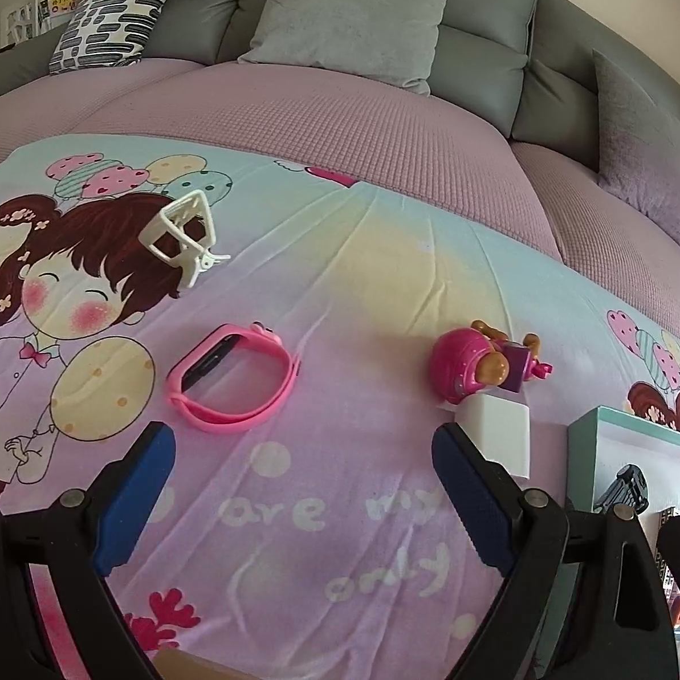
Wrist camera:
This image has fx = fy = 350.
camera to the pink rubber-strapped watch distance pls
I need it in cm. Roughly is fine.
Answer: approx. 17 centimeters
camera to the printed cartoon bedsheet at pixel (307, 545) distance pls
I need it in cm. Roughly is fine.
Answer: approx. 14 centimeters
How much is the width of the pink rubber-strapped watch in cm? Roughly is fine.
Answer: approx. 6 centimeters
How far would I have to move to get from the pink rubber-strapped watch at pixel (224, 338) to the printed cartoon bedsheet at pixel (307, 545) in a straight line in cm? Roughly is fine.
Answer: approx. 11 centimeters
